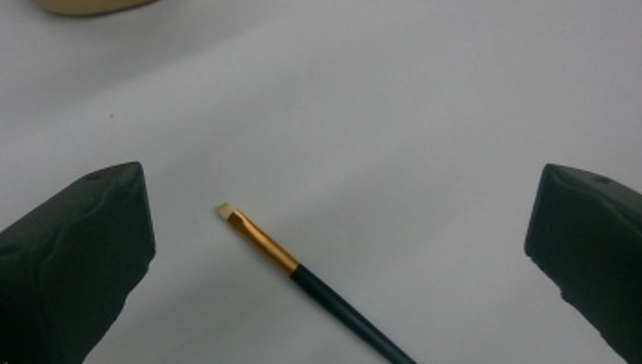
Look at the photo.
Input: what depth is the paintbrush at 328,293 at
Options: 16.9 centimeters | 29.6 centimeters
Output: 16.9 centimeters
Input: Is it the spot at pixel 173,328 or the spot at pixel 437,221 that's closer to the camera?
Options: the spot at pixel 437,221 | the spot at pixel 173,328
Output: the spot at pixel 173,328
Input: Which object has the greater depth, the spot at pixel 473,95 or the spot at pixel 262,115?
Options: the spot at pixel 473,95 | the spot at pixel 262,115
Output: the spot at pixel 473,95
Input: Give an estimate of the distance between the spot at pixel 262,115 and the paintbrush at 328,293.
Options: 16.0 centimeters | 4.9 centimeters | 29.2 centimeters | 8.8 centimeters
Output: 8.8 centimeters
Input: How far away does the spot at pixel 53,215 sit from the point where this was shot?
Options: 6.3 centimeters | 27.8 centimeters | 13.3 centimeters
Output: 6.3 centimeters
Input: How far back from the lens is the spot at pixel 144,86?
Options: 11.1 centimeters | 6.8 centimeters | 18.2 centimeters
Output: 18.2 centimeters
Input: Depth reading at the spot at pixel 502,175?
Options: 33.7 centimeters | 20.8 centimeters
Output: 20.8 centimeters
